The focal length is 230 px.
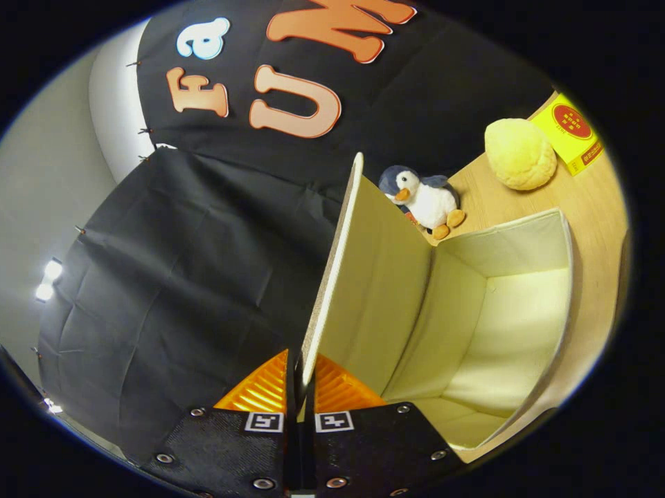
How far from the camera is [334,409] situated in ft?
0.24

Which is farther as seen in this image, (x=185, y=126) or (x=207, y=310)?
(x=185, y=126)

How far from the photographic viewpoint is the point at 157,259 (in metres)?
0.66

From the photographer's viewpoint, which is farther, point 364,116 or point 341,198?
point 341,198

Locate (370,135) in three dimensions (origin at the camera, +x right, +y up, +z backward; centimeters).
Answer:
(13.9, 42.4, -65.4)

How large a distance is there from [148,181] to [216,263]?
66.3cm

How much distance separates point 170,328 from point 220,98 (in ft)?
3.13

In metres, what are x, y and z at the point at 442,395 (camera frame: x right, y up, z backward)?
(0.194, -0.268, -0.262)

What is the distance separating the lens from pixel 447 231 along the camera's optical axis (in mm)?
522

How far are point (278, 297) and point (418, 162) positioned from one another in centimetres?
73.6

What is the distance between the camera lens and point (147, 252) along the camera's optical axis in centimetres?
65.9

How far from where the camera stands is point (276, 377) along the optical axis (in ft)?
0.32

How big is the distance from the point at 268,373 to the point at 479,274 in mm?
355

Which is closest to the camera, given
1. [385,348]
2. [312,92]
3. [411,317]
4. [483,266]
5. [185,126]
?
[385,348]

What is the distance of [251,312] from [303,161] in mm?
698

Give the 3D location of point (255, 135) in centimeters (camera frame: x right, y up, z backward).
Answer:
(-28.9, 52.6, -76.6)

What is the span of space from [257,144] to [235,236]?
45.2cm

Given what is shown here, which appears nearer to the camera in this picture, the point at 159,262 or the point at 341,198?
the point at 159,262

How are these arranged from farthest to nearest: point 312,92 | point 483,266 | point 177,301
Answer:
point 177,301 > point 312,92 > point 483,266

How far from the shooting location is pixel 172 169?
0.89 m

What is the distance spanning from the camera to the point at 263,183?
3.118 ft

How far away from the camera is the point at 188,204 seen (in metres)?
0.83

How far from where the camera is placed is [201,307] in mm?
647
